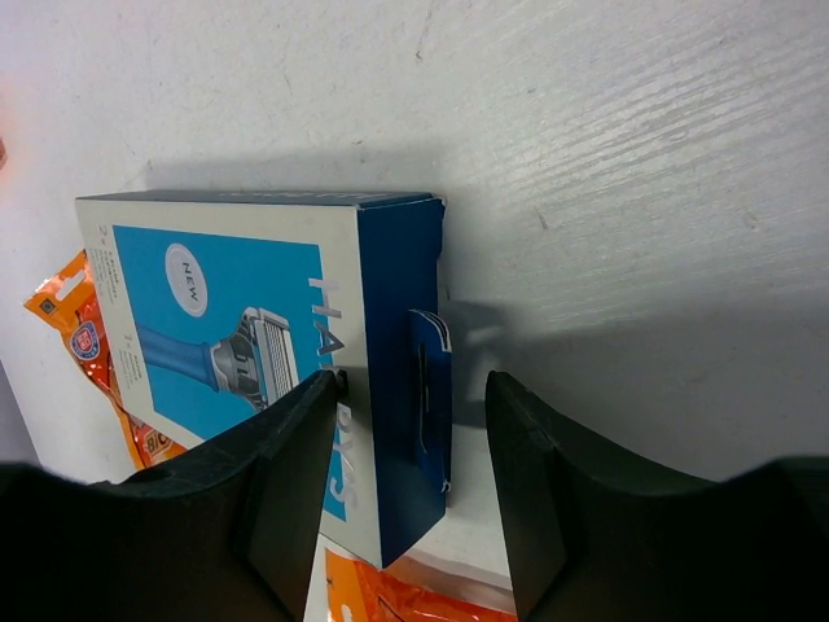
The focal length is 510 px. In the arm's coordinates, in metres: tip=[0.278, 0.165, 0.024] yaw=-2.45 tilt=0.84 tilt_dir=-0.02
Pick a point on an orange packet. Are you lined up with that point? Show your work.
Orange packet: at (65, 301)
Going straight down, the gripper lands at: (401, 373)
Offset right in the image ~ -0.262 m
Offset up in the image ~ -0.036 m (as if seen from straight overhead; perspective puts the point's pixel above the landing spot)
Image right, in the arm's axes = (cos(yaw), sin(yaw)) = (cos(-2.45), sin(-2.45)) = (-0.770, -0.638)
Image up, in the arm's axes = (-sin(yaw), cos(yaw)) = (0.638, -0.770)
Move = offset right * image right + offset up * image up = -0.262 * (-0.770, -0.638) + (-0.036) * (0.638, -0.770) = (0.179, 0.195) m
Goal = tip + move = (0.278, 0.165) + (0.179, 0.195) = (0.457, 0.360) m
Length of the move = sqrt(0.179**2 + 0.195**2) = 0.265 m
Lined up (within 0.02 m)? 0.265 >= 0.02, so no
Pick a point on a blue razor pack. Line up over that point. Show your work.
Blue razor pack: at (235, 294)
Going straight down, the gripper lands at: (401, 373)
Offset right in the image ~ -0.060 m
Offset up in the image ~ 0.015 m
Image right, in the arm's axes = (cos(yaw), sin(yaw)) = (cos(-2.45), sin(-2.45)) = (-0.770, -0.638)
Image up, in the arm's axes = (-sin(yaw), cos(yaw)) = (0.638, -0.770)
Move = offset right * image right + offset up * image up = -0.060 * (-0.770, -0.638) + 0.015 * (0.638, -0.770) = (0.056, 0.027) m
Goal = tip + move = (0.278, 0.165) + (0.056, 0.027) = (0.334, 0.192) m
Length of the move = sqrt(0.056**2 + 0.027**2) = 0.062 m
Lined up before the move (within 0.02 m)? 0.062 >= 0.02, so no
